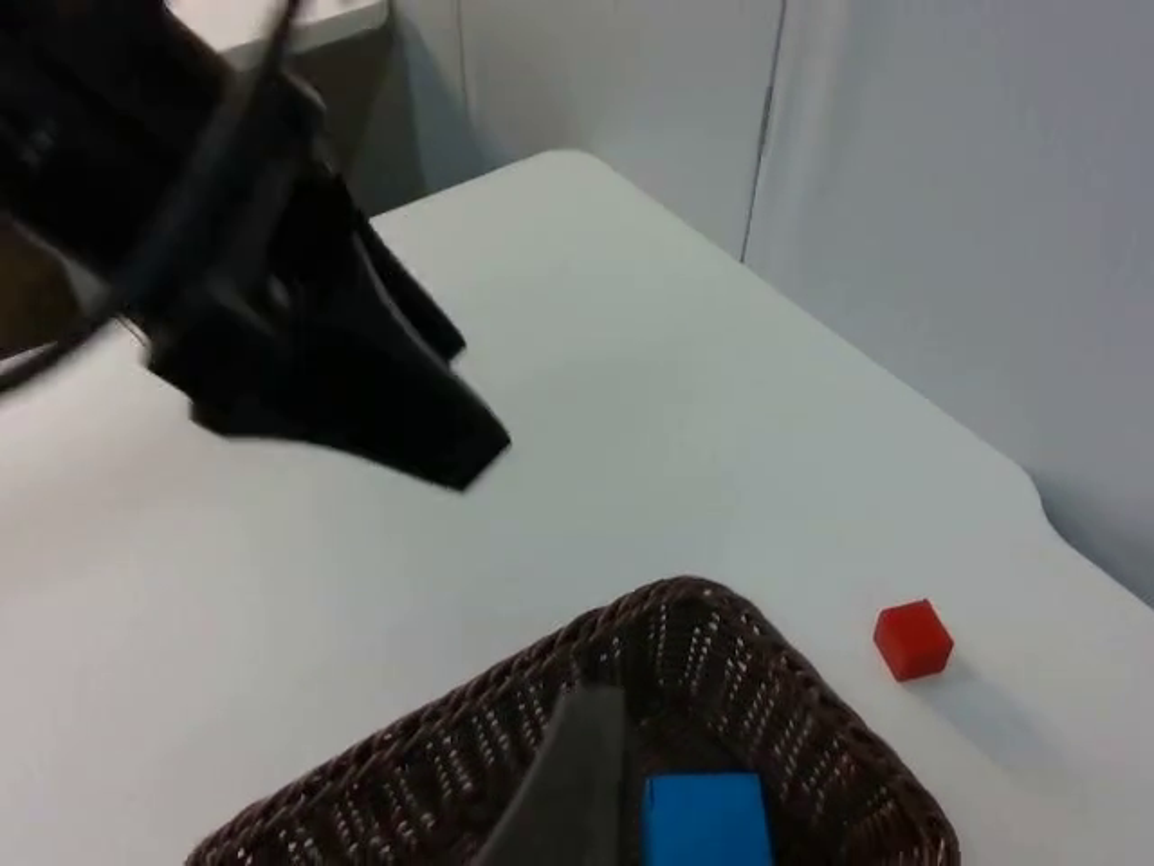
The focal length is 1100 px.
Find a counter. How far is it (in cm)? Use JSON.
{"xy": [613, 377], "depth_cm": 74.6}
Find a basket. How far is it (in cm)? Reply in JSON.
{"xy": [722, 677], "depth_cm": 55.2}
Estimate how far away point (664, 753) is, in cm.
55.2
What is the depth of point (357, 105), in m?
1.185
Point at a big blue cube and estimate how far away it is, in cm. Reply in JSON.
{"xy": [704, 821], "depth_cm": 46.7}
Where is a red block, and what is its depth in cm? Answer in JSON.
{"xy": [915, 641], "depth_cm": 57.6}
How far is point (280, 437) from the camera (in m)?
0.246
